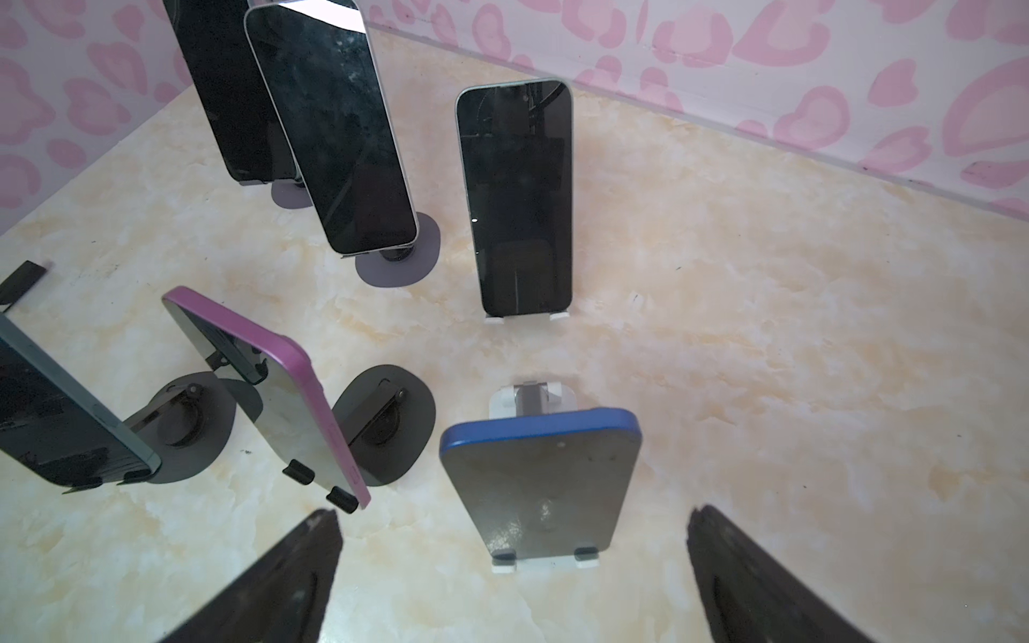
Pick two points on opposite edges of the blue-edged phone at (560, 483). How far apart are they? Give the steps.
Real size ≈ 7.1 cm
Edge pixels: (458, 495), (630, 476)
Size in the image = √((630 - 458)² + (495 - 476)²) = 173 px
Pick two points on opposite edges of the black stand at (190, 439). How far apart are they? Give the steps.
Real size ≈ 6.4 cm
Edge pixels: (155, 396), (210, 463)
Size in the image = √((210 - 155)² + (463 - 396)²) = 87 px
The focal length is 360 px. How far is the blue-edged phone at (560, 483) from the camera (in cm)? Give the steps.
Distance from the camera = focal length · real size / size in the image = 360 · 7.1 / 173 = 14.8 cm
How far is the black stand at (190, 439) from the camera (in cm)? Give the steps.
Distance from the camera = focal length · real size / size in the image = 360 · 6.4 / 87 = 26.5 cm
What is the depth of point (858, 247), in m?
0.309
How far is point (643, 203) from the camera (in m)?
0.347
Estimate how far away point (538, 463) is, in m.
0.133
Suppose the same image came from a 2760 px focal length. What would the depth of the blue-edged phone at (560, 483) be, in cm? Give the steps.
Distance from the camera = focal length · real size / size in the image = 2760 · 7.1 / 173 = 113.3 cm
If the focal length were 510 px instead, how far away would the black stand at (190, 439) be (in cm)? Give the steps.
Distance from the camera = focal length · real size / size in the image = 510 · 6.4 / 87 = 37.5 cm
